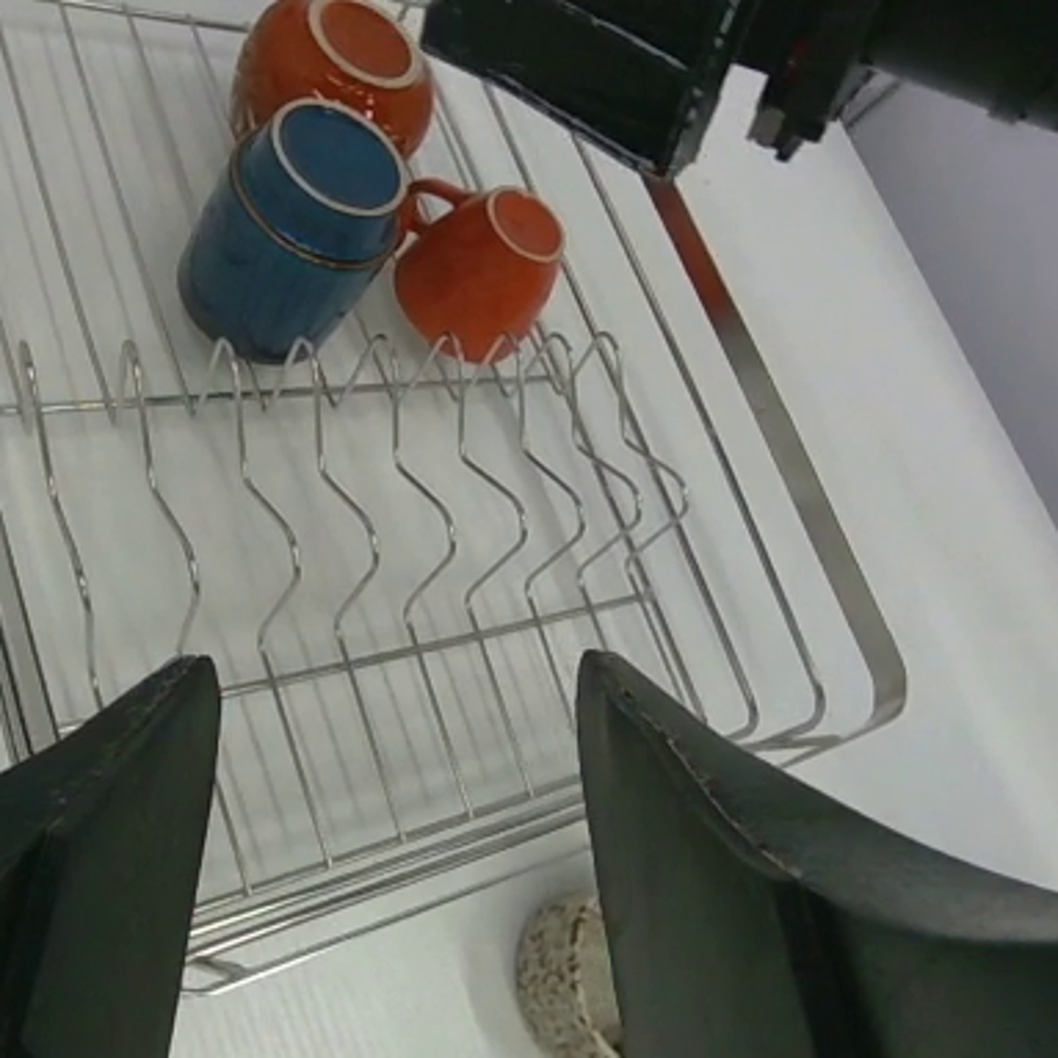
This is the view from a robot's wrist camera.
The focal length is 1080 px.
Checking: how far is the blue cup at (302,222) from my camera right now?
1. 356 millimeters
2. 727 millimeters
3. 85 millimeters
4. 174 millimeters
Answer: 1
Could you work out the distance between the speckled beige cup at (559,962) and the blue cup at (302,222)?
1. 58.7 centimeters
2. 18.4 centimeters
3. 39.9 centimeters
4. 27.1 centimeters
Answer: 4
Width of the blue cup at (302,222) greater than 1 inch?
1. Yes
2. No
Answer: 1
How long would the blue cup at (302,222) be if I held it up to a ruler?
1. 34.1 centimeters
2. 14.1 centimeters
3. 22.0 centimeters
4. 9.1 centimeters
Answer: 4
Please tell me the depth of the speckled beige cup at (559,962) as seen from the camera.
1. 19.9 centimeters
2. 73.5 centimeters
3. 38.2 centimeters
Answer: 3
